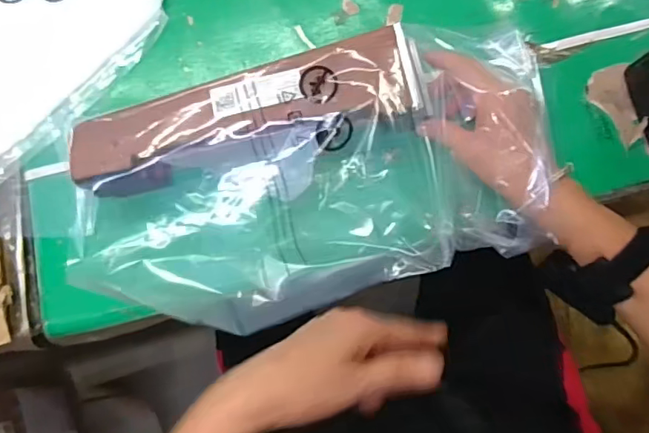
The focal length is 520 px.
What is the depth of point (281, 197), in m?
0.424
